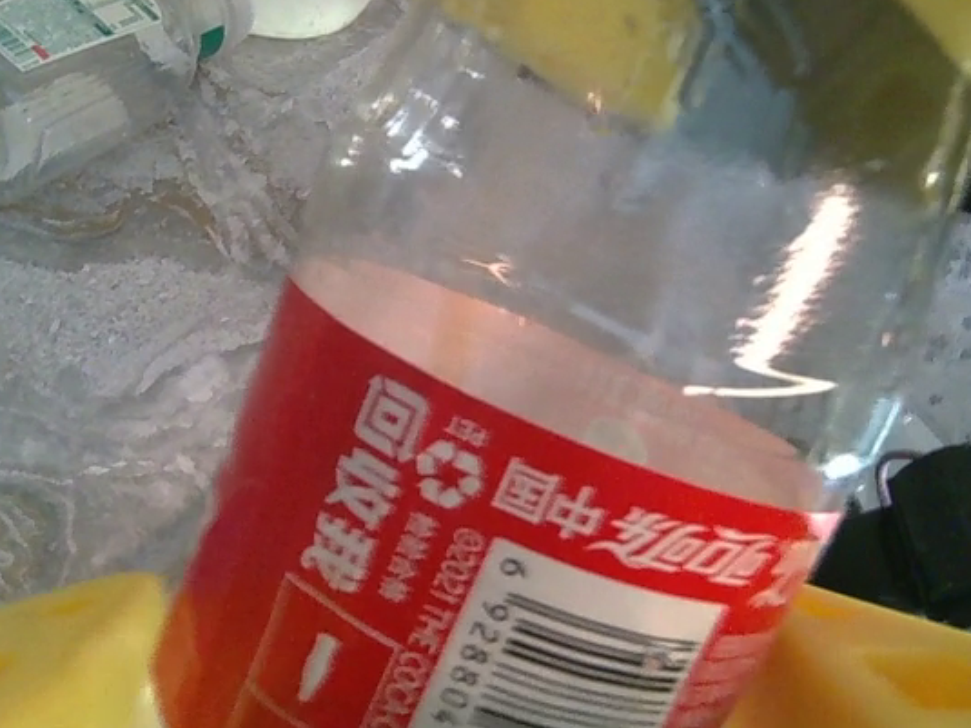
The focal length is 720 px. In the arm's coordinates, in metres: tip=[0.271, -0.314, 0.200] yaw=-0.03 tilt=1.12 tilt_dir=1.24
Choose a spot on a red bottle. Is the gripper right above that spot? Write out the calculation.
Red bottle: at (525, 511)
Going straight down, the gripper lands at: (434, 615)
Error right in the picture ≈ -0.014 m (measured parallel to the ground, though from here the point appears right of the landing spot)
Error up in the picture ≈ 0.000 m
Picture right, in the arm's axes = (cos(yaw), sin(yaw)) = (cos(-0.03), sin(-0.03)) = (1.000, -0.030)
Picture up, in the arm's axes = (-sin(yaw), cos(yaw)) = (0.030, 1.000)
Move = error right × picture right + error up × picture up = -0.014 × (1.000, -0.030) + 0.000 × (0.030, 1.000) = (-0.014, 0.000) m
Goal = tip + move = (0.271, -0.314) + (-0.014, 0.000) = (0.257, -0.314) m
Length of the move = √((-0.014)² + 0.000²) = 0.014 m
Lined up (within 0.02 m)? 0.014 < 0.02, so yes
